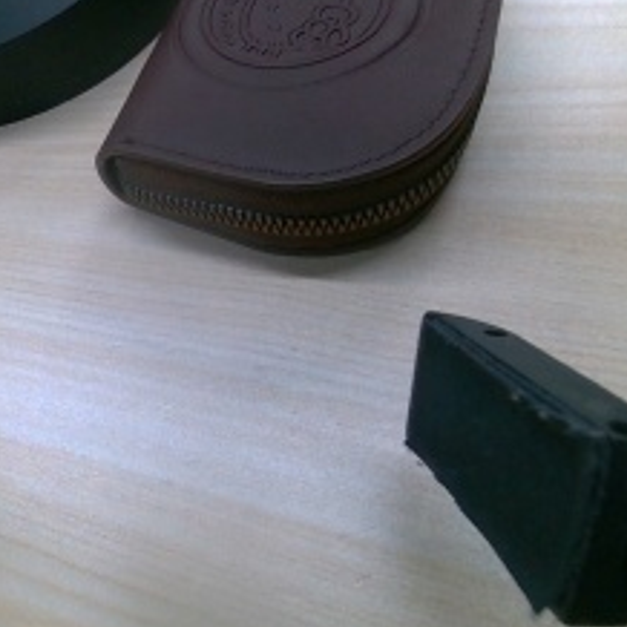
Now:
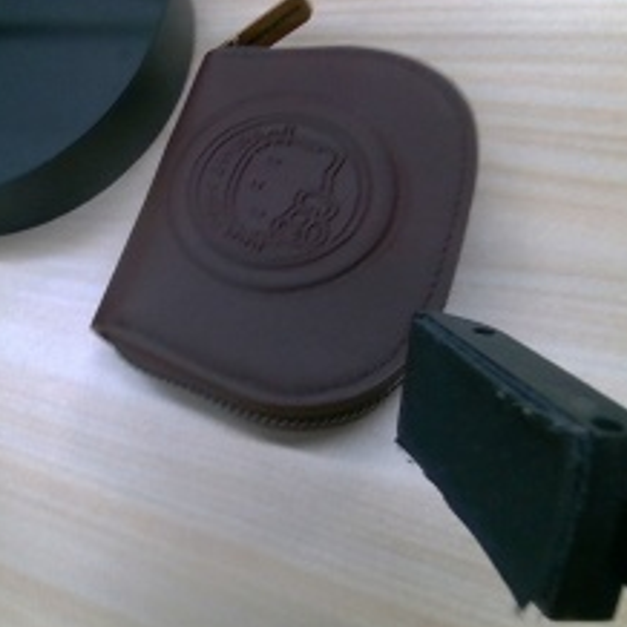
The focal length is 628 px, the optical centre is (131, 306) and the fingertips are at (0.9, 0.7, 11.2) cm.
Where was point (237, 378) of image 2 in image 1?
[258, 171]
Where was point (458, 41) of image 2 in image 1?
out of view
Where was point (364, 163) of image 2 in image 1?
out of view
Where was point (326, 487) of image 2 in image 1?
[362, 311]
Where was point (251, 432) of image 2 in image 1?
[274, 266]
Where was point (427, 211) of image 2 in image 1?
[456, 2]
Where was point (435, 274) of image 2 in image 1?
[471, 51]
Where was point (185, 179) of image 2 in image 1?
[197, 13]
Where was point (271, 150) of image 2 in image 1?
out of view
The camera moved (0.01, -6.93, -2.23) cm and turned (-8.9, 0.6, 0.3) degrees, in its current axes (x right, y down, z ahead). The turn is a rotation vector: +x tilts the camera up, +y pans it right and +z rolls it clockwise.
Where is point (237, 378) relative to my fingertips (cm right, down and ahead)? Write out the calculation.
Same point in image 1: (258, 171)
Lens distortion: small
With the camera's turn undone = (258, 171) rotated by (8.9, -0.6, -0.3) degrees = (256, 64)
Parallax in y = 64 - 378 = -314 px
Pixels from centre = 64 - 306 = -242 px
Depth = (focal length * move down - pixels from centre * move ahead) / parallax = (628 * (-6.93) - (-242) * (-2.23)) / (-314) = (-4352.04 - 539.66) / (-314) = -4891.7 / (-314) = 15.6 cm
Right of the camera = (x - centre x) * depth / focal length = (237 - 131) * 15.6 / 628 = 2.6 cm
Down from the camera = (y - centre y) * depth / focal length = (378 - 306) * 15.6 / 628 = 1.8 cm
Offset = (right, down, depth) - fingertips = (2.6, 1.8, 15.6) - (0.9, 0.7, 11.2) = (1.7, 1.1, 4.4) cm
Would closing now pinch that exact spot? no
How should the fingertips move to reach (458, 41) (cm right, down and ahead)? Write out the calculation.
Same point in image 1: out of view, so can't triangulate
Depth by eye: about 19.5 cm
Right of the camera: about 10.3 cm
Down from the camera: about -8.3 cm
Offset = (right, down, depth) - fingertips = (10.3, -8.3, 19.5) - (0.9, 0.7, 11.2) = (9.4, -9.0, 8.3) cm
Would closing now pinch that exact spot? no
